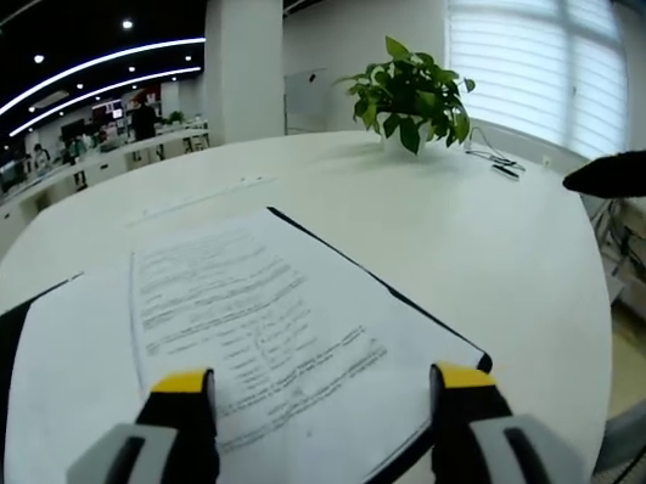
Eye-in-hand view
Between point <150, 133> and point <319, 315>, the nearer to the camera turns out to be point <319, 315>.
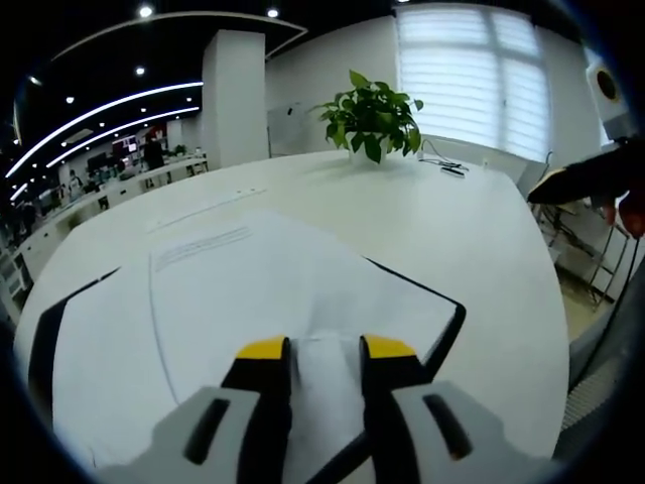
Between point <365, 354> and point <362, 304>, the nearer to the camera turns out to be point <365, 354>.
